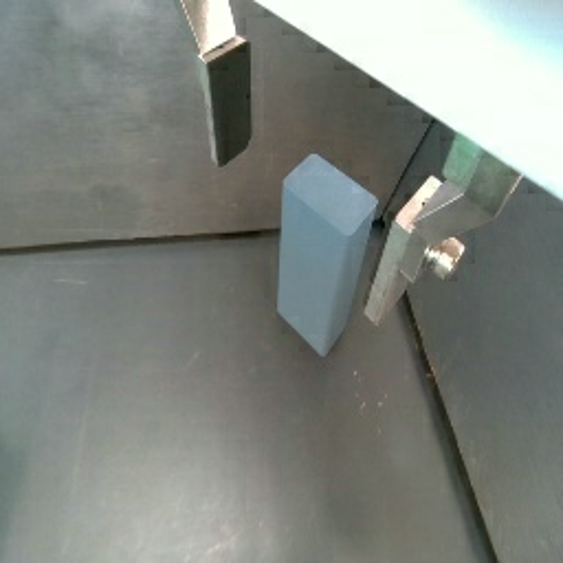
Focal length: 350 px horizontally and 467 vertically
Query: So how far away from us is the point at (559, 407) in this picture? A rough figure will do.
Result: about 196 mm
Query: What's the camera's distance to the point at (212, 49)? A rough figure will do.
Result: about 129 mm
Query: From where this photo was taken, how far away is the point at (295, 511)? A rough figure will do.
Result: about 214 mm
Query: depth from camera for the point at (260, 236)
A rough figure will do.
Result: about 322 mm
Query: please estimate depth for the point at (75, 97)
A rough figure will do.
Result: about 284 mm
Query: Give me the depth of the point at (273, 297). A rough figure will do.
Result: about 290 mm
